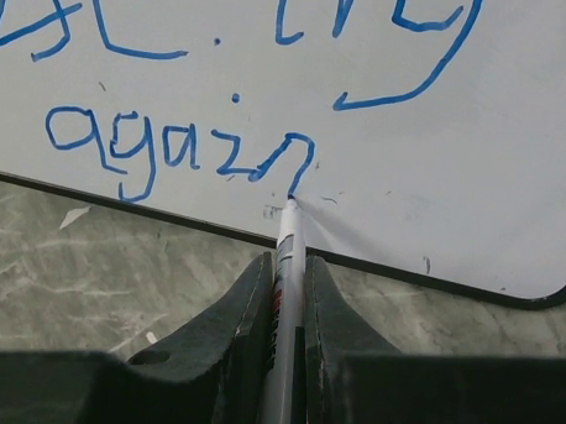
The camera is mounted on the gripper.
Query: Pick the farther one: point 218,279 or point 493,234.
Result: Point 218,279.
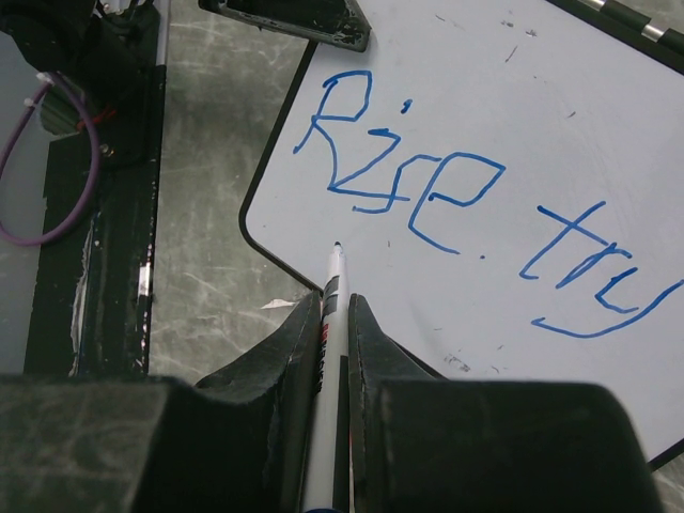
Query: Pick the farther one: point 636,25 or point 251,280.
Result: Point 251,280.
